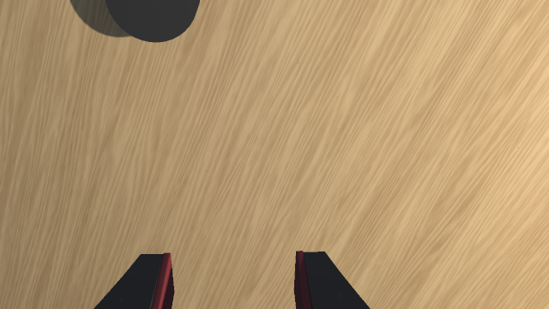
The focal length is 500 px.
Q: Identify whether the point at [522, 299] is left or right of the gripper in the image.
A: right
Q: How far left or right should I steer the arm to line up with the point at [138, 22]?
A: left by 0.058 m
Q: up or down in the picture so the gripper points at the point at [522, 299]
A: down
Q: How close are the fingertips to the point at [486, 197], distance-wise?
A: about 0.305 m
Q: how far till the fingertips are even with the point at [138, 22]
A: about 0.187 m
